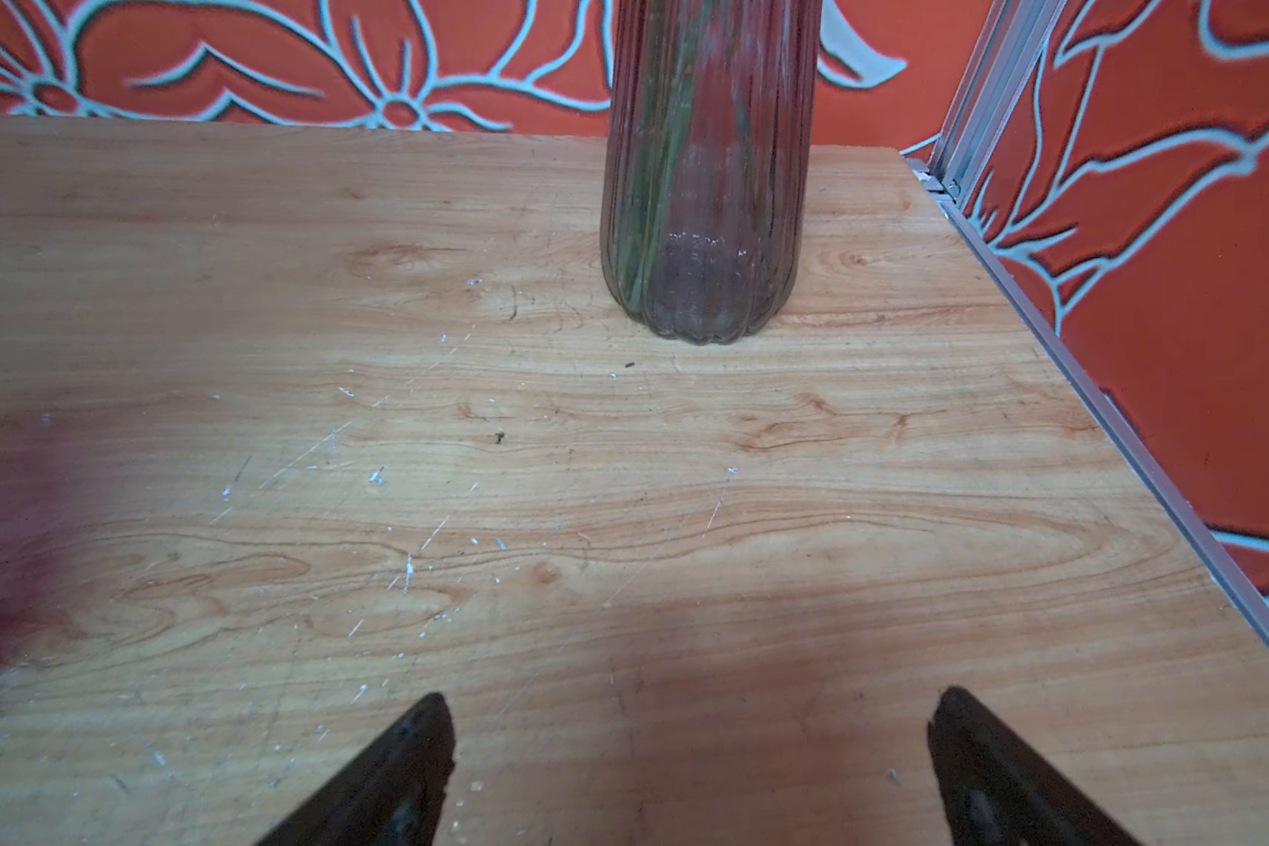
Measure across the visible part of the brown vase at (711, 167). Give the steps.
Actual size ≈ 8.8 cm
Endpoints: (607, 159), (805, 175)
Size in the image = √((805 - 607)² + (175 - 159)²) = 199 px
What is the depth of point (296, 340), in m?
0.236
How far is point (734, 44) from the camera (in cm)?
17.3
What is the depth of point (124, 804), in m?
0.131
